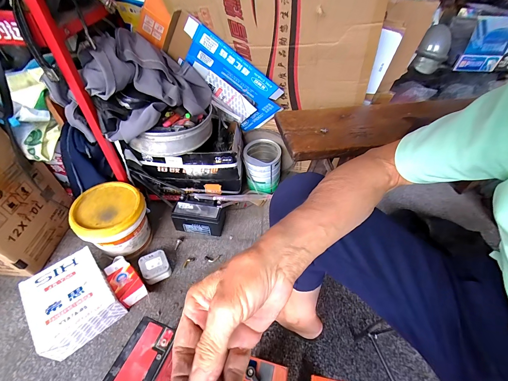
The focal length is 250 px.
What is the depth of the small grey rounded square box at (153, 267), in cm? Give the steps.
Edges: (140, 273), (168, 261)
Actual size ≈ 8.4 cm
Size in pixels = √((168 − 140)² + (273 − 261)²) = 30 px
Depth = focal length × actual size / size in pixels = 250 × 8.4 / 30 = 70.0 cm
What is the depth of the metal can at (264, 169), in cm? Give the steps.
Edges: (262, 138), (262, 193)
Actual size ≈ 19.7 cm
Size in pixels = 193 − 138 = 55 px
Depth = focal length × actual size / size in pixels = 250 × 19.7 / 55 = 89.5 cm
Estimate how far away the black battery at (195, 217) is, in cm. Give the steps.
Edges: (171, 212), (225, 220)
Actual size ≈ 17.3 cm
Size in pixels = √((225 − 171)² + (220 − 212)²) = 55 px
Depth = focal length × actual size / size in pixels = 250 × 17.3 / 55 = 78.6 cm
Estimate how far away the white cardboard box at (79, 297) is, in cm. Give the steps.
Edges: (29, 331), (108, 283)
Actual size ≈ 22.6 cm
Size in pixels = √((108 − 29)² + (331 − 283)²) = 92 px
Depth = focal length × actual size / size in pixels = 250 × 22.6 / 92 = 61.4 cm
